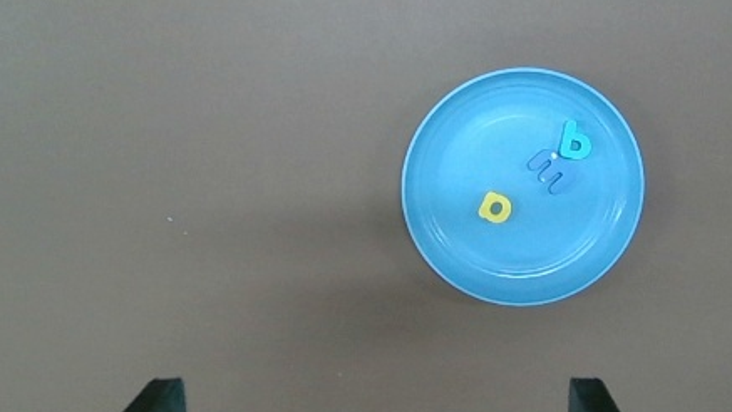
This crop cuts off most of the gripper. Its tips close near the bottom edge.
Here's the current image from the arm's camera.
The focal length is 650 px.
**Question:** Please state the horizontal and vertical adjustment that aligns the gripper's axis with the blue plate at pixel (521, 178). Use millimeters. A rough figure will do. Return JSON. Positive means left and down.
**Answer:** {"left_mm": -94, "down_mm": -4}

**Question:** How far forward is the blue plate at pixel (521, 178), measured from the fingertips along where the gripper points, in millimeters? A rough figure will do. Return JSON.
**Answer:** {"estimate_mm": 381}

